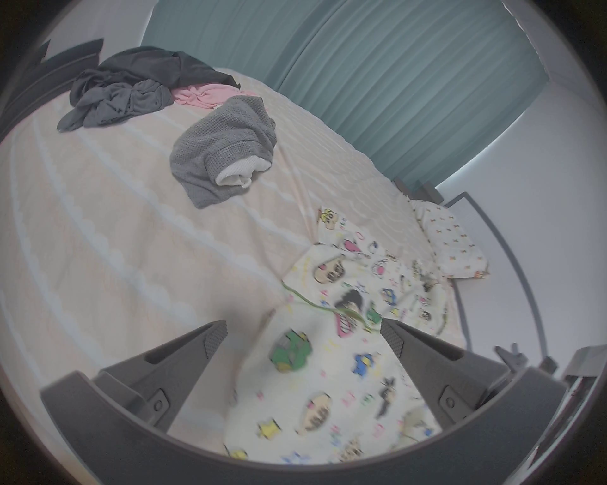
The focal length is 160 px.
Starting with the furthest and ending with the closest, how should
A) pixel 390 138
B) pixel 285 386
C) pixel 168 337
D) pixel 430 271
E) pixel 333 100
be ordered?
pixel 390 138, pixel 333 100, pixel 430 271, pixel 285 386, pixel 168 337

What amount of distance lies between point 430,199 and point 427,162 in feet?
1.219

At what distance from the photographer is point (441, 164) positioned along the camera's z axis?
46.21 inches

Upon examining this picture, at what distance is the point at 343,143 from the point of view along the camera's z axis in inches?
33.05

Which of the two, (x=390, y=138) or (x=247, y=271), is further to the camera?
(x=390, y=138)

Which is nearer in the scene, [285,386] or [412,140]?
[285,386]

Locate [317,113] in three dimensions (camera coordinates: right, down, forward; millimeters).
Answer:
(120, -1030, 1103)

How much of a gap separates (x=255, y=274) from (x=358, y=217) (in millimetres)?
313

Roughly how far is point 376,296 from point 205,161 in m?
0.337

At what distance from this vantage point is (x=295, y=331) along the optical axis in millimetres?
160

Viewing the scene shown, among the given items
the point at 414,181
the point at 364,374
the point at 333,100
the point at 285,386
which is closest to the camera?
the point at 285,386

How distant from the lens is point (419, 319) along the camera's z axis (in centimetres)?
31.5

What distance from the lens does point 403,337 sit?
6.4cm

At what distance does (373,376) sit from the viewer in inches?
7.13

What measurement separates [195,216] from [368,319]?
0.274m

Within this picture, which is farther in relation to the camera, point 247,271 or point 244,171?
point 244,171

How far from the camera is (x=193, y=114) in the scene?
0.261 meters

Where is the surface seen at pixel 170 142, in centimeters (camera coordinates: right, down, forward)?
(-21.5, -16.3, 19.4)

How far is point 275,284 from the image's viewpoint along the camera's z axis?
0.183 meters

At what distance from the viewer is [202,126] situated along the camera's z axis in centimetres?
15.8

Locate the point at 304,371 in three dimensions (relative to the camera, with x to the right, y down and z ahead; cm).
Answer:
(0.2, 13.6, 14.4)

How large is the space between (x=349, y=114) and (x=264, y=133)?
124.4cm

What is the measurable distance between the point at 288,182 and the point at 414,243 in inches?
24.26
